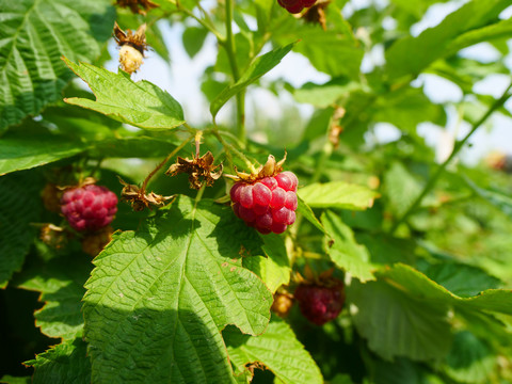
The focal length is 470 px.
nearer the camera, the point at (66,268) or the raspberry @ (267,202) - The raspberry @ (267,202)
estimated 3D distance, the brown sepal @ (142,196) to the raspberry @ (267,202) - 3.9 centimeters
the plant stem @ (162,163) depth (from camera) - 13.9 centimeters
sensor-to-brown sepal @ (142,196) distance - 14.2 centimeters
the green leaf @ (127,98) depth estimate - 13.9 centimeters
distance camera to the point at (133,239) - 14.1 centimeters
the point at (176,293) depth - 13.8 centimeters
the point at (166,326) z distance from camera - 13.3 centimeters
